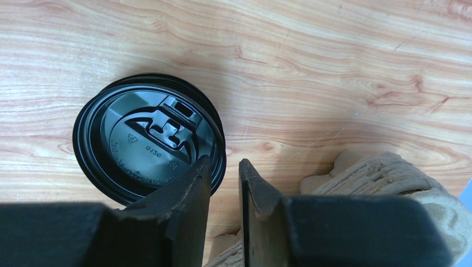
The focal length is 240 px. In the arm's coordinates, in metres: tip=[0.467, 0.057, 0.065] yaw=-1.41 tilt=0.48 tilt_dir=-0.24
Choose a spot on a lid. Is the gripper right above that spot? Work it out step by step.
Lid: pixel (148, 127)
Going straight down, the gripper lands at: (222, 153)
Error right in the image ~ -0.044 m
Error up in the image ~ 0.020 m
Image right, in the arm's axes = (cos(yaw), sin(yaw)) = (cos(-1.41), sin(-1.41)) = (0.160, -0.987)
Image up, in the arm's axes = (-sin(yaw), cos(yaw)) = (0.987, 0.160)
Move = error right * image right + error up * image up = -0.044 * (0.160, -0.987) + 0.020 * (0.987, 0.160) = (0.013, 0.047) m
Target = tip + move = (0.467, 0.057) + (0.013, 0.047) = (0.480, 0.104) m
Distance to move = sqrt(0.013**2 + 0.047**2) = 0.049 m
Lined up (within 0.02 m)? 0.049 >= 0.02, so no
